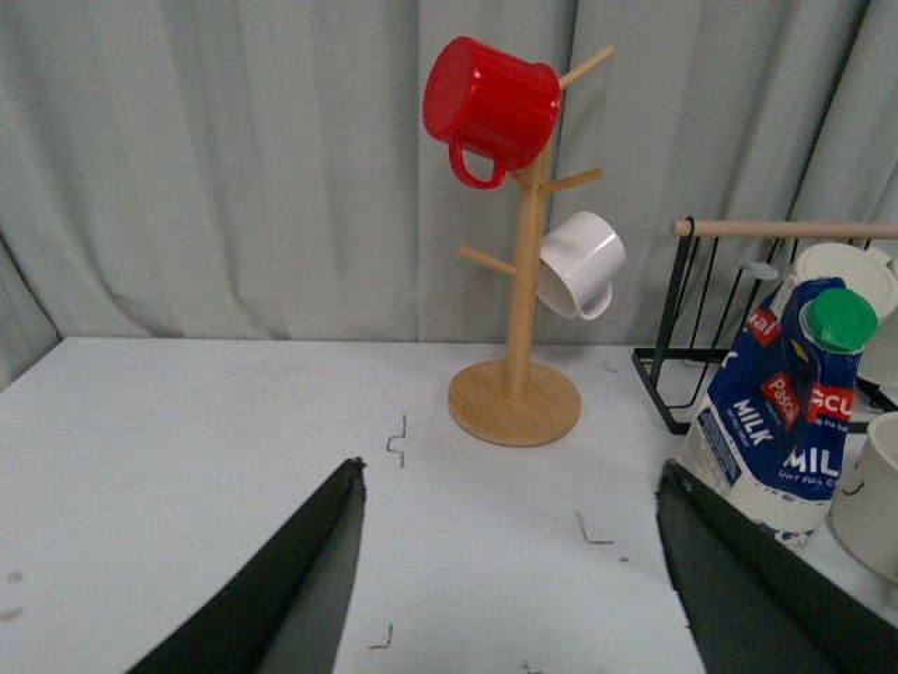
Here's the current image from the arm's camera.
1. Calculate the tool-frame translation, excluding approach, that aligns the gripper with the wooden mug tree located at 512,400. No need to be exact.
Right 5 cm; down 24 cm.
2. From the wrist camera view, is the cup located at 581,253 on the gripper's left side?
No.
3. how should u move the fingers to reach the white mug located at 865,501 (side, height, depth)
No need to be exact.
Right 27 cm; down 21 cm; forward 20 cm.
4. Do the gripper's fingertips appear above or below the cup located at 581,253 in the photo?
Below.
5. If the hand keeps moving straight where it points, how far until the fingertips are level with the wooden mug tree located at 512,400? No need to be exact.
35 cm.
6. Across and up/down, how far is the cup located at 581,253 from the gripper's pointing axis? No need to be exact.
Right 10 cm; down 9 cm.
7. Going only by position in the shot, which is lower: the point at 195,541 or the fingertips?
The point at 195,541.
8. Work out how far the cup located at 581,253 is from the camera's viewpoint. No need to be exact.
46 cm.
